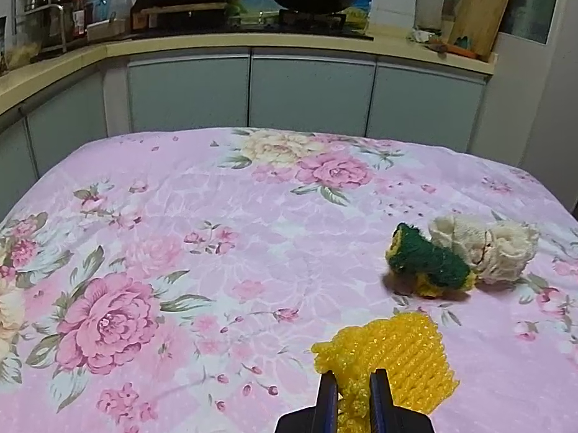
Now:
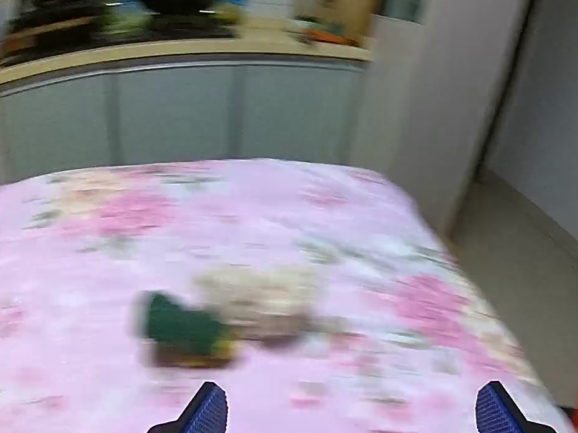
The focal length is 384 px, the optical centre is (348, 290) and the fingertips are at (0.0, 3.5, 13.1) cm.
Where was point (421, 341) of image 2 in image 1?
out of view
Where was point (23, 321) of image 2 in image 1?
[233, 241]
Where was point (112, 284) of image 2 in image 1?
[330, 222]
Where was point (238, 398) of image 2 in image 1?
[474, 326]
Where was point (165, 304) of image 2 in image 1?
[420, 235]
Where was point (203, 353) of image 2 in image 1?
[448, 283]
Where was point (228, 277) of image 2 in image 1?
[467, 224]
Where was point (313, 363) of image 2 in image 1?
[528, 308]
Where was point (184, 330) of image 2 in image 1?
[440, 260]
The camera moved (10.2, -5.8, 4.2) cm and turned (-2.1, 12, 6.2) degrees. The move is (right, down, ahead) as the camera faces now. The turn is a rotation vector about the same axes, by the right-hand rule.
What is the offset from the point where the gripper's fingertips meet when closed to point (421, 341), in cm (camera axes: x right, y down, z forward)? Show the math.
Match in image 1: out of view, so can't triangulate
Depth ≈ 28.0 cm
Right of the camera = (x - centre x) · depth / focal length = (421 - 348) · 28.0 / 384 = 5.3 cm
Down from the camera = (y - centre y) · depth / focal length = (341 - 290) · 28.0 / 384 = 3.7 cm
From the fingertips = (right, down, depth) - fingertips = (5.3, 3.7, 28.0) - (0.0, 3.5, 13.1) = (5.3, 0.2, 14.9) cm
Between the fingers? no
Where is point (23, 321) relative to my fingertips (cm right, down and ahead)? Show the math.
Match in image 1: (233, 241)
Lens distortion: too large to triangulate
Depth ≈ 21.4 cm
Right of the camera ≈ -24.9 cm
Down from the camera ≈ 2.4 cm
From the fingertips = (right, down, depth) - fingertips = (-24.9, 2.4, 21.4) - (0.0, 3.5, 13.1) = (-24.9, -1.1, 8.3) cm
Between the fingers? no
